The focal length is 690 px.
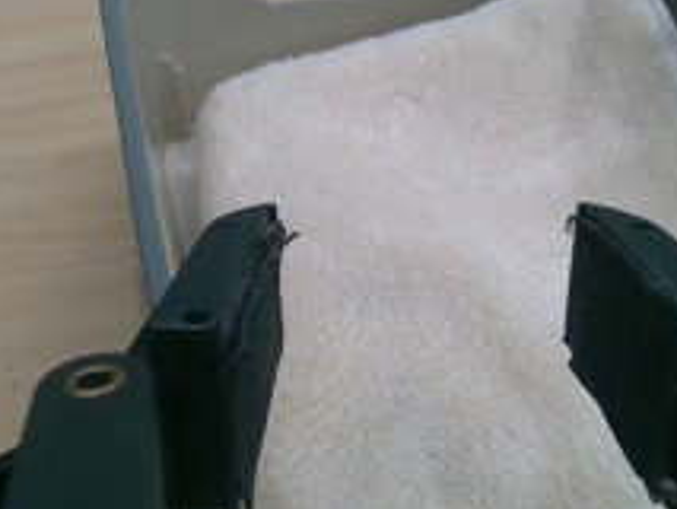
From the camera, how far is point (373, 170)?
20.8 cm

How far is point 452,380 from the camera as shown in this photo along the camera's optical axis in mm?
169

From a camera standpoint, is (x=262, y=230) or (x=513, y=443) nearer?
(x=262, y=230)

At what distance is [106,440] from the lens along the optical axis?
62 mm

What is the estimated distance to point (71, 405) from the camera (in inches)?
2.60

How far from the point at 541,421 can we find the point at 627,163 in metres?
0.089

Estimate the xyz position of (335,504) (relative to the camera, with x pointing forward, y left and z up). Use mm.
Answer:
(151, 1, -53)

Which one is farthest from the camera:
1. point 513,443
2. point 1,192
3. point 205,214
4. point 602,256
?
point 1,192

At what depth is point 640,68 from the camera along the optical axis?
0.213 metres

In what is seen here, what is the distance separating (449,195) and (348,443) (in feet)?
0.267

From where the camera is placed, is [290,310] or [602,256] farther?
[290,310]

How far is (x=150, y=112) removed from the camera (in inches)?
9.95

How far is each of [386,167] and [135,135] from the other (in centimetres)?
7.7

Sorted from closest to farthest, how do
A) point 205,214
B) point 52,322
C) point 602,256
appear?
point 602,256, point 205,214, point 52,322

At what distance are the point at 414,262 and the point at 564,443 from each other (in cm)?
5.8

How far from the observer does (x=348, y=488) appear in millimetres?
153

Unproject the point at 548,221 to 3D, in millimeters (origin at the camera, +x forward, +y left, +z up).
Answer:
(199, -61, 10)

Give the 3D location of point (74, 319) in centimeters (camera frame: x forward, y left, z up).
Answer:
(23.6, 8.9, -2.2)

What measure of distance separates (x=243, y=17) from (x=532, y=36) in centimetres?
11.2

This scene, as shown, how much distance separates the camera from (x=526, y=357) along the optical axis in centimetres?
17.0

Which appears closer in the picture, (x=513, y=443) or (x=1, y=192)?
(x=513, y=443)

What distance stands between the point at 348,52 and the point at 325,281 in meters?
0.095

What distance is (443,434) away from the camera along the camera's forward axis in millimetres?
163
